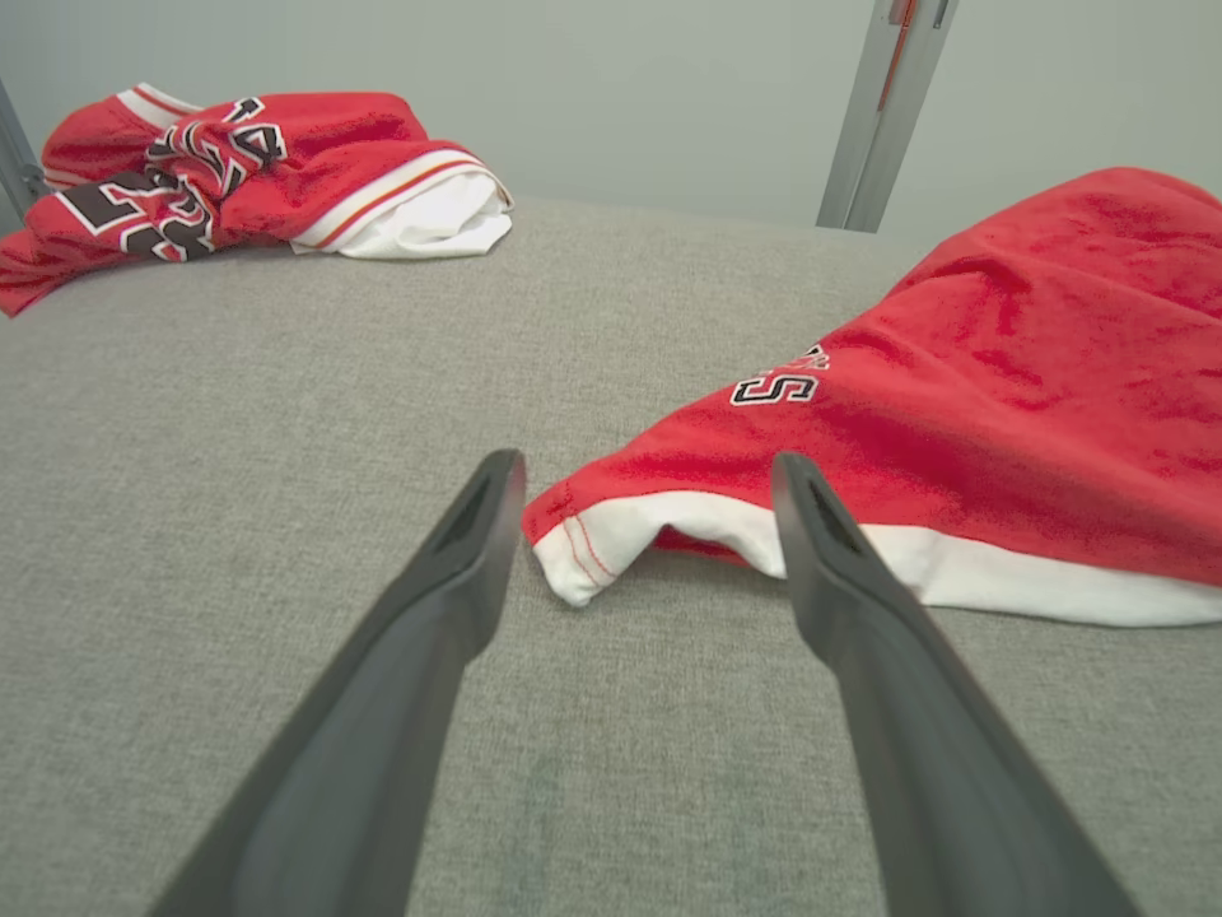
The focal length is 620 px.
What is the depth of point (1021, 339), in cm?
21.4
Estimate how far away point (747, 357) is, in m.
0.278
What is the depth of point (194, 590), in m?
0.180
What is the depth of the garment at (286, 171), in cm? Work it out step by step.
Physical span ≈ 22.5 cm
Opposite edges: (36, 204), (465, 149)
Apparent span = √((465 − 36)² + (204 − 149)²) = 433 px
Depth = focal length × physical span / apparent span = 620 × 22.5 / 433 = 32.2 cm
